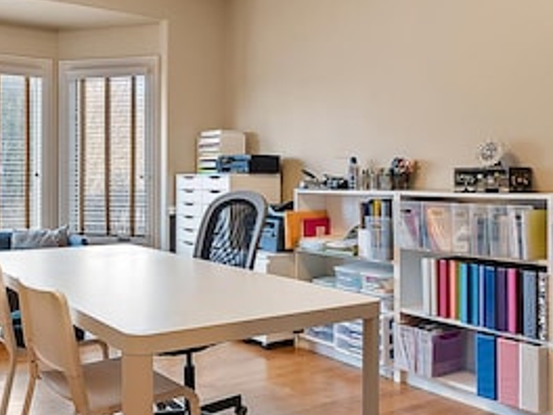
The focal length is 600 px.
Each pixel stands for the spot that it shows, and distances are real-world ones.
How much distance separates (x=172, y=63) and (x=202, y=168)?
3.03ft

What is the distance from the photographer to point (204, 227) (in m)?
3.39

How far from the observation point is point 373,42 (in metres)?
4.12

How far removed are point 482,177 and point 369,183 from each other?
810 millimetres

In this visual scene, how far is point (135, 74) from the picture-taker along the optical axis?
5022mm

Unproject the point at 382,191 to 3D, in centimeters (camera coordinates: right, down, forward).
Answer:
(60, -11, 382)

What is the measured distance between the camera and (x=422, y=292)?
12.2ft

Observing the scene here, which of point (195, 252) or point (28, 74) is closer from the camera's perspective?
point (195, 252)

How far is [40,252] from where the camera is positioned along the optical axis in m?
3.02

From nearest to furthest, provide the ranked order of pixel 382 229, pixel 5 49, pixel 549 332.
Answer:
pixel 549 332, pixel 382 229, pixel 5 49

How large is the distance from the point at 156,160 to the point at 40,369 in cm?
320

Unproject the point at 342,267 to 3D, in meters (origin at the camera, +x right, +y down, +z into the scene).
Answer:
(0.39, 0.38, 4.11)

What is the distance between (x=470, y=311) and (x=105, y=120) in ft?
10.7

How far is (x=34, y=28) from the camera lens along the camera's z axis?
4909 mm

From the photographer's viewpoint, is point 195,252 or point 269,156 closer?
point 195,252

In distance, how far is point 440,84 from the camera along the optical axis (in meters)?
3.77

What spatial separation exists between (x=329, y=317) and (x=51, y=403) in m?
1.75

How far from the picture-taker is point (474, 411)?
3.31 m

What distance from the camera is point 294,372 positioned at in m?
3.77

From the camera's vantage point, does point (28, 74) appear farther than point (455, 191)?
Yes

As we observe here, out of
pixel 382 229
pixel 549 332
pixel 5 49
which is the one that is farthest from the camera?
pixel 5 49

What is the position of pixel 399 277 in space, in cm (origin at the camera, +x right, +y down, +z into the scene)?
(66, 39, 369)

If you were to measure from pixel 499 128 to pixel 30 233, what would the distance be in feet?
10.7
